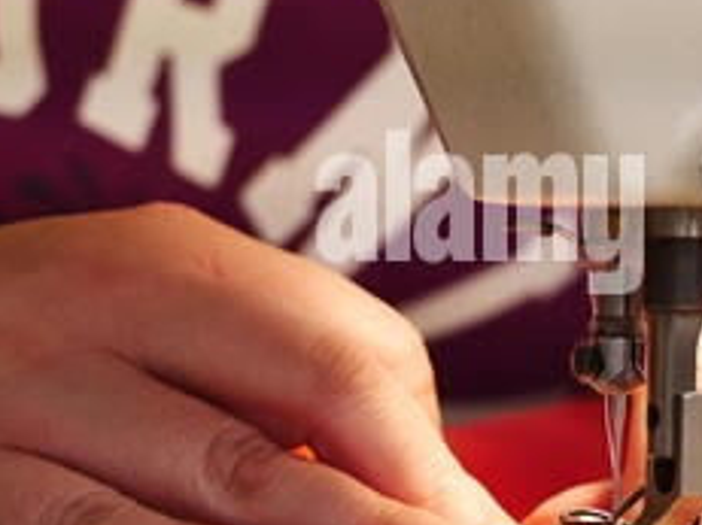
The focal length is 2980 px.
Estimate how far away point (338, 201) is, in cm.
68.1
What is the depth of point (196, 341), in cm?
48.6
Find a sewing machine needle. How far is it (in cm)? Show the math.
Position in the image: (615, 444)
Edges: (615, 396), (615, 511)
Apparent span = 511 - 396 = 115 px
True span ≈ 1.8 cm
Distance = focal length · true span / apparent span = 2980 · 1.8 / 115 = 46.6 cm
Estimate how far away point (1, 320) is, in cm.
49.8
